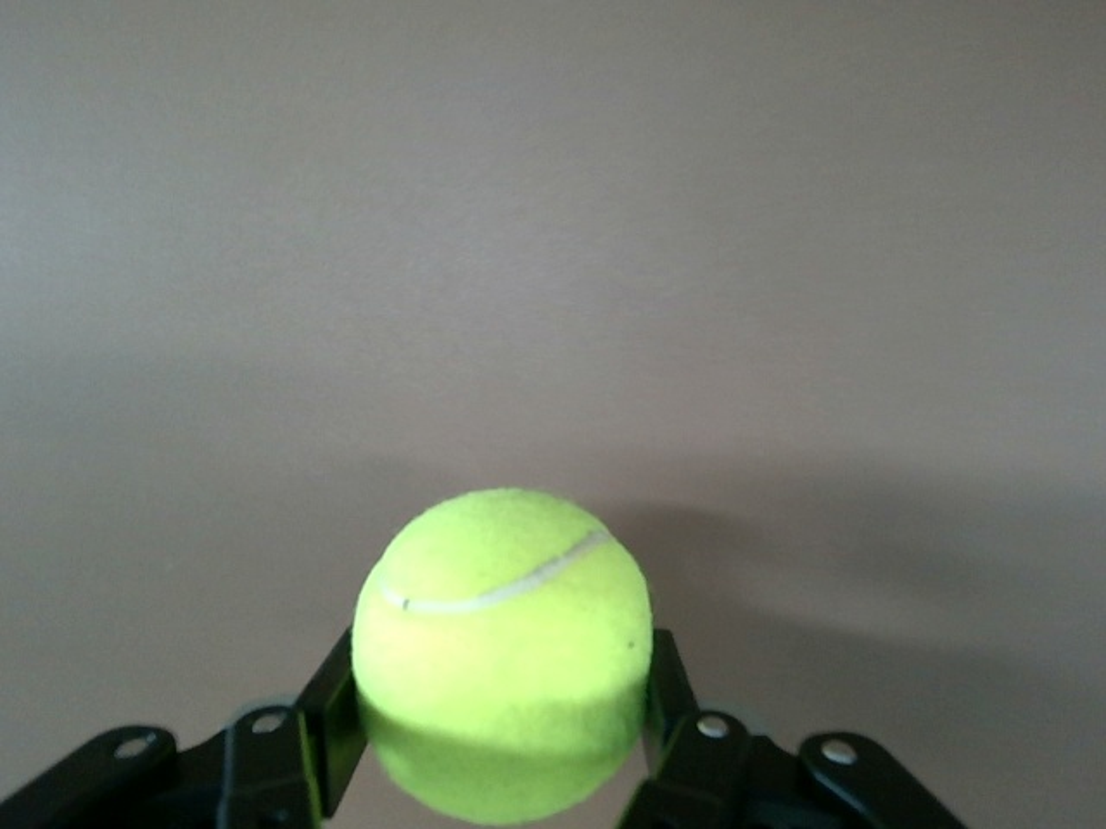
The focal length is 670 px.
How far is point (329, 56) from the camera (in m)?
0.229
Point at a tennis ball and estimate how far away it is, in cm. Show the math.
Position in the image: (505, 620)
Endpoints: (353, 657), (650, 657)
Size in pixels = 650 - 353 = 297 px
True size ~ 5.8 cm
Distance = focal length * true size / size in pixels = 670 * 5.8 / 297 = 13.1 cm
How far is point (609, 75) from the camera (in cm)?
21.1
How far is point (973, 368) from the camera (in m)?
0.195
